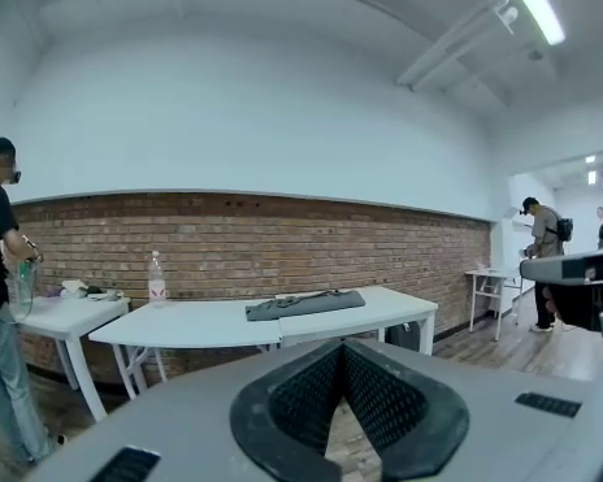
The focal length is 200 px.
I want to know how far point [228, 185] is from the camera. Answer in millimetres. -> 1172
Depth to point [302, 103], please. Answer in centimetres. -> 129.3
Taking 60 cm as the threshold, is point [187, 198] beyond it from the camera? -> Yes
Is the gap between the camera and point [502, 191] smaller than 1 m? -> No
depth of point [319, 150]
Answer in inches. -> 51.7
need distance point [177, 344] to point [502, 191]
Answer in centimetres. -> 356.3
